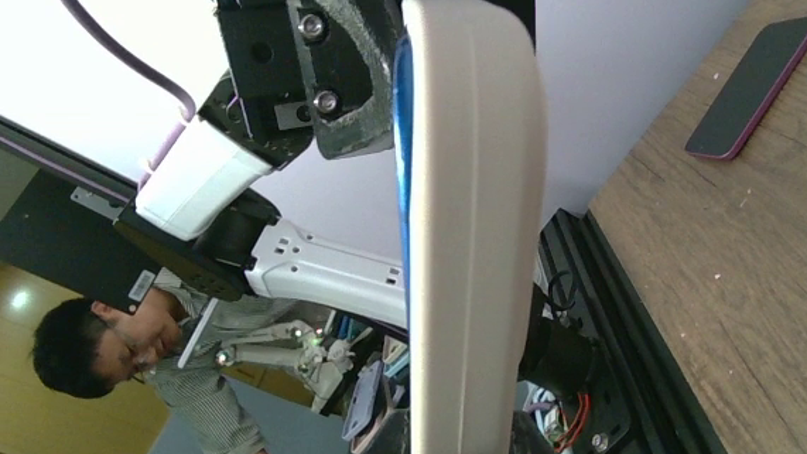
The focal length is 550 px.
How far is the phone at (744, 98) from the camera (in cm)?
48.7
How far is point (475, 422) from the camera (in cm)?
6.6
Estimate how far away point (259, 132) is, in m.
0.193
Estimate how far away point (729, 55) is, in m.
0.585
